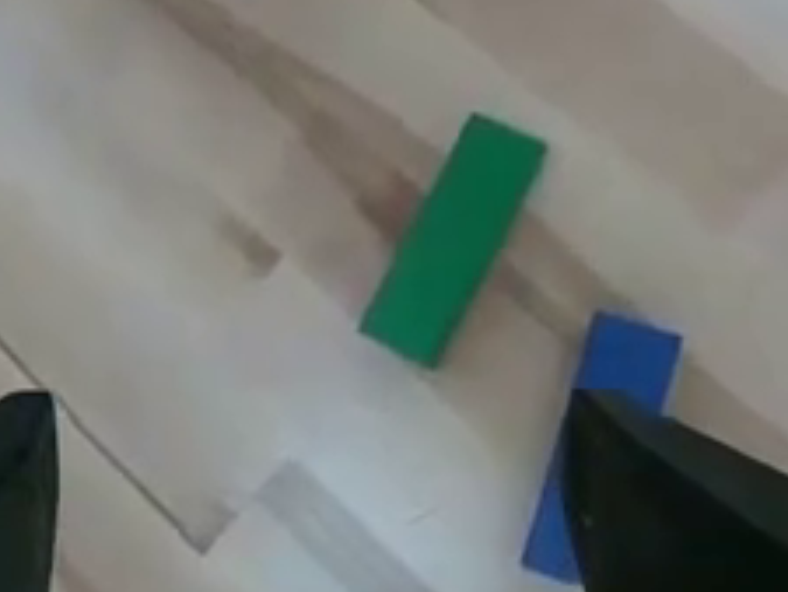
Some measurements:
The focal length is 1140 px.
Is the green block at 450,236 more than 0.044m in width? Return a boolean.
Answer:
false
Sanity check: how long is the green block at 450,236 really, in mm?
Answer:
about 73mm
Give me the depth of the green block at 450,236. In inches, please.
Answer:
about 13in
